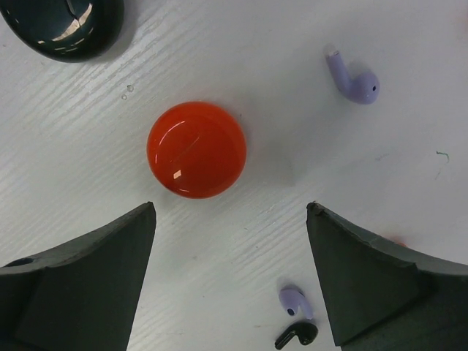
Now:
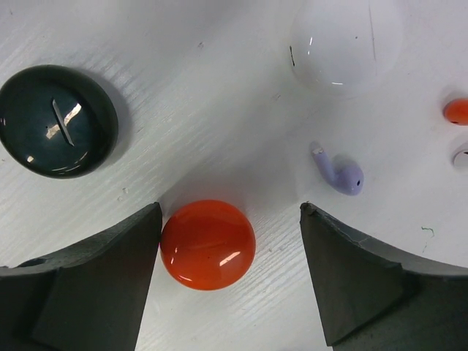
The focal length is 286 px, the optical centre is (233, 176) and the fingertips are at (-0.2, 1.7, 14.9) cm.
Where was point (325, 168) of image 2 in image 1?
[338, 72]
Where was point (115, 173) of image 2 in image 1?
[120, 68]
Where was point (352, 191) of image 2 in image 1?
[366, 99]
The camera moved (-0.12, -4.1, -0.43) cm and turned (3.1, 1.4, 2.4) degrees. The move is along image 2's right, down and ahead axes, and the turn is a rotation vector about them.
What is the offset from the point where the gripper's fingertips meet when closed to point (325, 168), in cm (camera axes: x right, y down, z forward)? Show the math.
Match in image 1: (338, 72)
Lens distortion: small
With the camera's turn undone = (338, 72) rotated by (-3.1, -1.4, -2.4) degrees = (324, 86)
Disparity in y = 86 - 168 = -82 px
Pixels from centre = 86 - 176 = -90 px
Depth = (focal length * move down - pixels from centre * move ahead) / disparity = (286 * (-4.1) - (-90) * (-0.43)) / (-82) = (-1172.6 - 38.7) / (-82) = -1211.3 / (-82) = 14.8 cm
Right of the camera = (x - centre x) * depth / focal length = (325 - 233) * 14.8 / 286 = 4.8 cm
Down from the camera = (y - centre y) * depth / focal length = (168 - 176) * 14.8 / 286 = -0.4 cm
Offset = (right, down, depth) - fingertips = (4.8, -0.4, 14.8) - (-0.2, 1.7, 14.9) = (5.0, -2.1, -0.1) cm
Between the fingers? no
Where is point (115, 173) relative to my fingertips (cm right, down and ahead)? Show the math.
Match in image 1: (120, 68)
Lens distortion: small
With the camera's turn undone = (120, 68) rotated by (-3.1, -1.4, -2.4) degrees = (110, 89)
Disparity in y = 89 - 173 = -84 px
Pixels from centre = 89 - 176 = -87 px
Depth = (focal length * move down - pixels from centre * move ahead) / disparity = (286 * (-4.1) - (-87) * (-0.43)) / (-84) = (-1172.6 - 37.41) / (-84) = -1210.01 / (-84) = 14.4 cm
Right of the camera = (x - centre x) * depth / focal length = (115 - 233) * 14.4 / 286 = -5.9 cm
Down from the camera = (y - centre y) * depth / focal length = (173 - 176) * 14.4 / 286 = -0.2 cm
Offset = (right, down, depth) - fingertips = (-5.9, -0.2, 14.4) - (-0.2, 1.7, 14.9) = (-5.7, -1.9, -0.5) cm
Between the fingers? no
